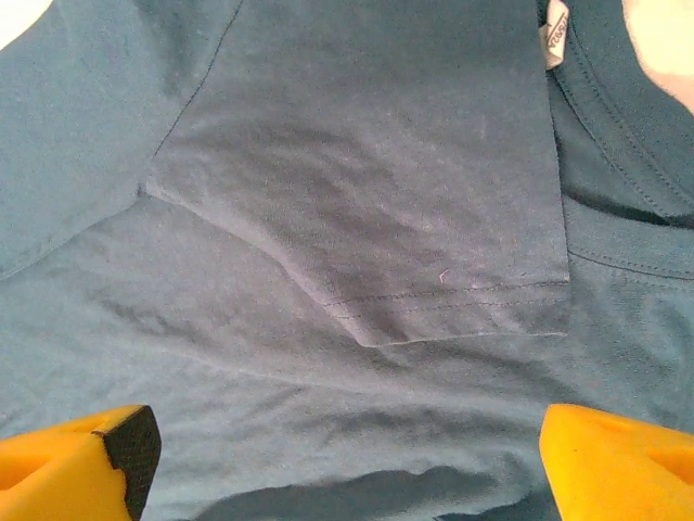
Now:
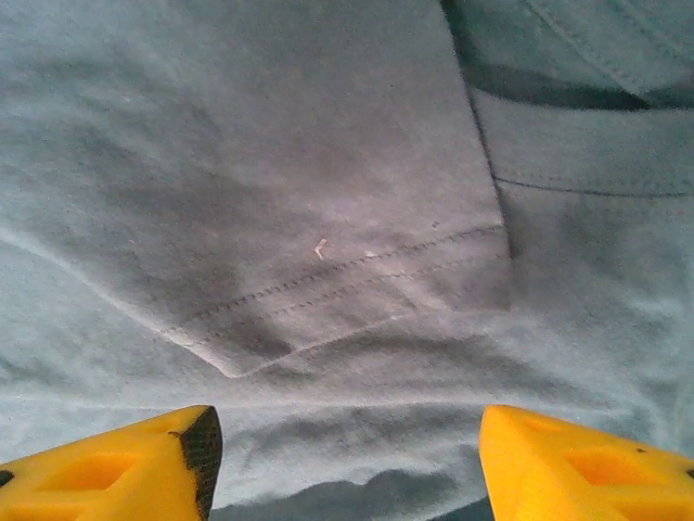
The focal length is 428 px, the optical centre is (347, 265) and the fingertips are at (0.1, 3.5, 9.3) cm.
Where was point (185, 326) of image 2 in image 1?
[347, 303]
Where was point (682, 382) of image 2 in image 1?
[680, 413]
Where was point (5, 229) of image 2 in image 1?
[244, 219]
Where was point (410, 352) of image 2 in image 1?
[485, 364]
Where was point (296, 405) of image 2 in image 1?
[382, 396]
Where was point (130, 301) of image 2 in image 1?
[315, 280]
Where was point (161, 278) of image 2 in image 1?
[338, 270]
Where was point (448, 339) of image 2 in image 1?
[513, 360]
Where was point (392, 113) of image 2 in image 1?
[512, 200]
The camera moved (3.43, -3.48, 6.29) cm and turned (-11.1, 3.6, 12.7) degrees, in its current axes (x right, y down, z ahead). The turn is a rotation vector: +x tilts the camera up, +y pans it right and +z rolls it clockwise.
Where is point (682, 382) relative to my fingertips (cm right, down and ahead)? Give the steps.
Same point in image 1: (680, 413)
Lens distortion: small
With the camera's turn undone = (680, 413) rotated by (11.1, -3.6, -12.7) degrees = (644, 254)
Disparity in y = 254 - 382 = -128 px
Pixels from centre = 254 - 265 = -11 px
Depth = (focal length × move down - pixels from centre × move ahead) / disparity = (428 × (-3.48) - (-11) × 6.29) / (-128) = (-1489.44 - (-69.19)) / (-128) = -1420.25 / (-128) = 11.1 cm
Right of the camera = (x - centre x) × depth / focal length = (682 - 347) × 11.1 / 428 = 8.7 cm
Down from the camera = (y - centre y) × depth / focal length = (382 - 265) × 11.1 / 428 = 3.0 cm
Offset = (right, down, depth) - fingertips = (8.7, 3.0, 11.1) - (0.1, 3.5, 9.3) = (8.6, -0.5, 1.8) cm
Would closing now pinch that exact spot? no
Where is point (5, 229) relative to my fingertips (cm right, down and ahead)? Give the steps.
Same point in image 1: (244, 219)
Lens distortion: small
With the camera's turn undone = (244, 219) rotated by (11.1, -3.6, -12.7) degrees = (193, 160)
Disparity in x = 193 - 5 = 188 px
Pixels from centre = 193 - 347 = -154 px
Depth = (focal length × move right - pixels from centre × move ahead) / disparity = (428 × 3.43 - (-154) × 6.29) / 188 = (1468.04 - (-968.66)) / 188 = 2436.7 / 188 = 13.0 cm
Right of the camera = (x - centre x) × depth / focal length = (5 - 347) × 13.0 / 428 = -10.4 cm
Down from the camera = (y - centre y) × depth / focal length = (229 - 265) × 13.0 / 428 = -1.1 cm
Offset = (right, down, depth) - fingertips = (-10.4, -1.1, 13.0) - (0.1, 3.5, 9.3) = (-10.5, -4.6, 3.7) cm
Would closing now pinch that exact spot? no
